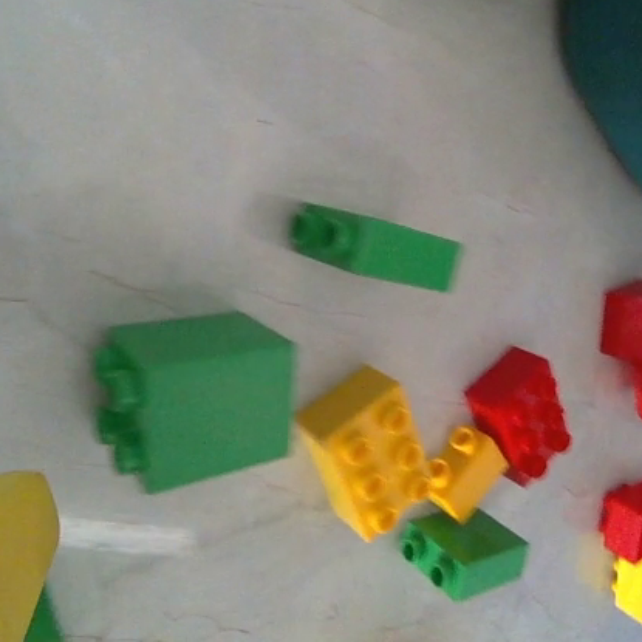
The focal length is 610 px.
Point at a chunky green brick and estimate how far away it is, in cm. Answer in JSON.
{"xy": [198, 387], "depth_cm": 13.9}
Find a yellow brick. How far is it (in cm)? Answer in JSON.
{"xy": [359, 433], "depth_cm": 18.8}
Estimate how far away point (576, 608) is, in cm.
34.4
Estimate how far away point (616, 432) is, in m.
0.326
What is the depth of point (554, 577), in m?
0.322
